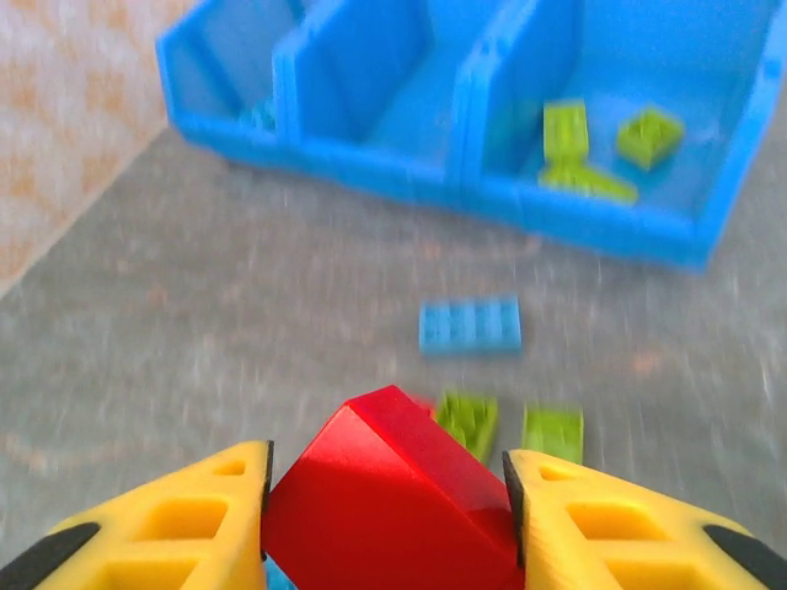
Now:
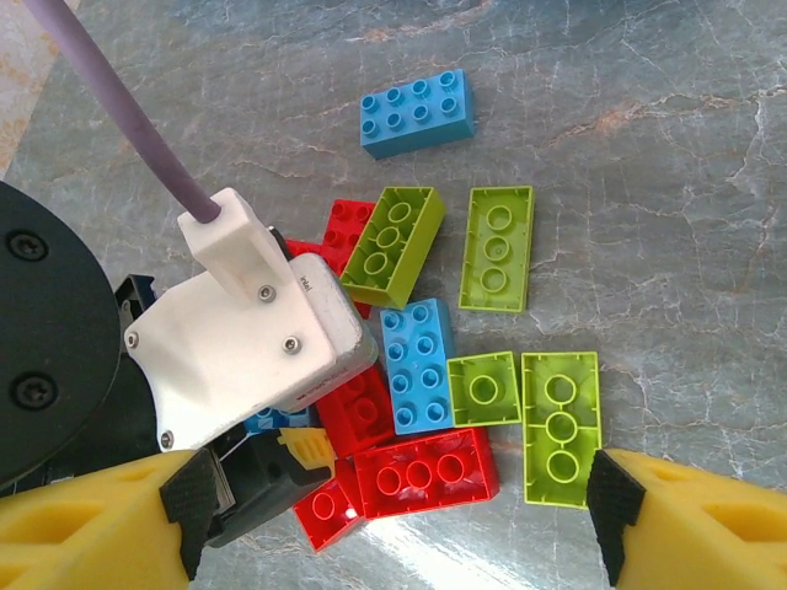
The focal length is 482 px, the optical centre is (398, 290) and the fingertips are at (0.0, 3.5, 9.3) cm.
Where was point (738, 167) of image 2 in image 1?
[756, 427]
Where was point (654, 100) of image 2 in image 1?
[678, 356]
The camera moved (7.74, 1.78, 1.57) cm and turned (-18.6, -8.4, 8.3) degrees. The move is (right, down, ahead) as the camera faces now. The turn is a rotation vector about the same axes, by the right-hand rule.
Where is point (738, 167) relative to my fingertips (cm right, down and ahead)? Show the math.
Match in image 1: (756, 427)
Lens distortion: small
Without the rotation = (756, 427) rotated by (18.6, 8.4, -8.3) degrees = (876, 211)
Parallax in x = 876 − 738 = 138 px
Pixels from centre = 876 − 398 = 478 px
Depth = (focal length × move right − pixels from centre × move ahead) ÷ parallax = (482 × 7.74 − 478 × 1.57) ÷ 138 = (3730.68 − 750.46) ÷ 138 = 2980.22 ÷ 138 = 21.6 cm
Right of the camera ≈ 15.4 cm
Down from the camera ≈ -5.6 cm
Offset = (right, down, depth) − fingertips = (15.4, -5.6, 21.6) − (0.0, 3.5, 9.3) = (15.4, -9.1, 12.3) cm
Between the fingers? no
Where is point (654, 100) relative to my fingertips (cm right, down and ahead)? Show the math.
Match in image 1: (678, 356)
Lens distortion: small
Without the rotation = (678, 356) rotated by (18.6, 8.4, -8.3) degrees = (786, 144)
Parallax in x = 786 − 654 = 132 px
Pixels from centre = 786 − 398 = 388 px
Depth = (focal length × move right − pixels from centre × move ahead) ÷ parallax = (482 × 7.74 − 388 × 1.57) ÷ 132 = (3730.68 − 609.16) ÷ 132 = 3121.52 ÷ 132 = 23.6 cm
Right of the camera ≈ 12.7 cm
Down from the camera ≈ -9.5 cm
Offset = (right, down, depth) − fingertips = (12.7, -9.5, 23.6) − (0.0, 3.5, 9.3) = (12.7, -13.0, 14.3) cm
Between the fingers? no
